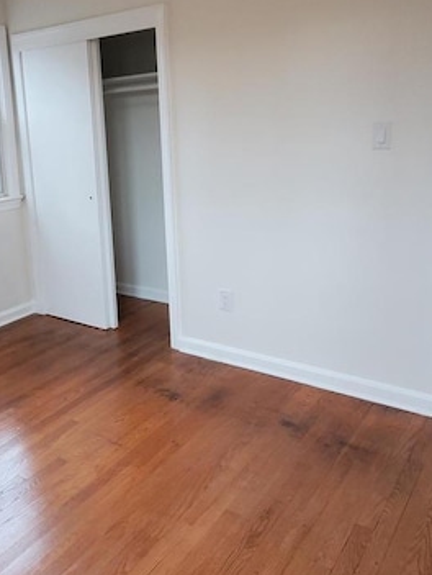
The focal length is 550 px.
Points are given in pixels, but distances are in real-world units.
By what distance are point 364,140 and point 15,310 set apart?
280 centimetres

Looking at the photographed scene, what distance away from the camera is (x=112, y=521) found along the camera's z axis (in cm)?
218

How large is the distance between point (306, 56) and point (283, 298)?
4.22 ft

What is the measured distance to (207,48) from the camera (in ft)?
9.67

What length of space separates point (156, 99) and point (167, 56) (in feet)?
3.23

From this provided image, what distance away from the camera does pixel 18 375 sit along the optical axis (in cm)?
329

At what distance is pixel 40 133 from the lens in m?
3.77

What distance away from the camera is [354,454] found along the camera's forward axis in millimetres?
2676

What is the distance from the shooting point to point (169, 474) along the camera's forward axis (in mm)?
2475

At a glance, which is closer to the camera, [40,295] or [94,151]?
[94,151]

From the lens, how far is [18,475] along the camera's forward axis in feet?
7.90

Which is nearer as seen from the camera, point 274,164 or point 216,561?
point 216,561

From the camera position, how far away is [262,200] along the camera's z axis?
3.09 meters

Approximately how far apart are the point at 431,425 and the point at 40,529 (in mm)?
1840

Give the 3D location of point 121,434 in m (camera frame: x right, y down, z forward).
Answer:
(-0.48, 0.69, 2.74)

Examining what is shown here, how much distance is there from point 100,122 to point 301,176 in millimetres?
1451

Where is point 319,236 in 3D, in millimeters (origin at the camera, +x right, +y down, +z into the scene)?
(507, -287, 3006)

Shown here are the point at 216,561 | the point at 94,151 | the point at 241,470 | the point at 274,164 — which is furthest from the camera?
the point at 94,151

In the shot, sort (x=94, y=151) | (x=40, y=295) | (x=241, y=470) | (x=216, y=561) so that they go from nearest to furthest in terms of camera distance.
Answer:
(x=216, y=561) → (x=241, y=470) → (x=94, y=151) → (x=40, y=295)

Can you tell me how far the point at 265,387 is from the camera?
323cm

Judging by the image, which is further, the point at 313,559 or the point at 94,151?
the point at 94,151

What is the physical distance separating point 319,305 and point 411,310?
439mm

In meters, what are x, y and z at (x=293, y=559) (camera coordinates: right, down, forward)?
(0.23, 0.90, 2.08)
